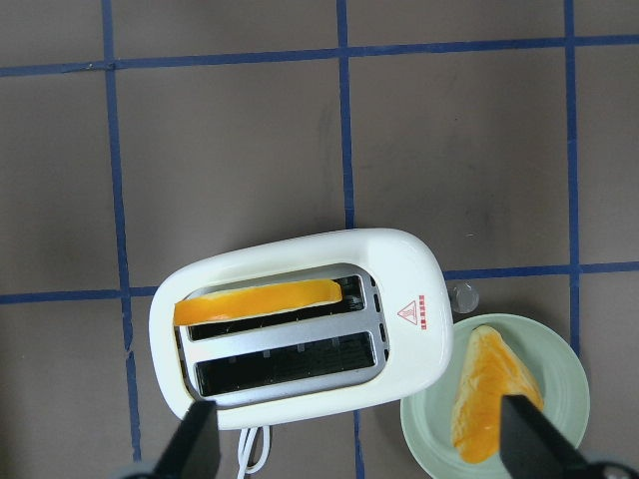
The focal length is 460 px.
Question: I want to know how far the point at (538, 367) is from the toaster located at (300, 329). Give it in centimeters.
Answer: 30.7 cm

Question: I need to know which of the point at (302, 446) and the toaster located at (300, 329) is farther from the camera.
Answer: The point at (302, 446)

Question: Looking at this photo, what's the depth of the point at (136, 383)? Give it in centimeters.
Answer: 50.2 cm

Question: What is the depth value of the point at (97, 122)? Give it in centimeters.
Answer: 48.1 cm

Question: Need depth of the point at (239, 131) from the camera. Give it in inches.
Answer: 19.0 in

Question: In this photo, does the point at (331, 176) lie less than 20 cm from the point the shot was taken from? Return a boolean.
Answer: False

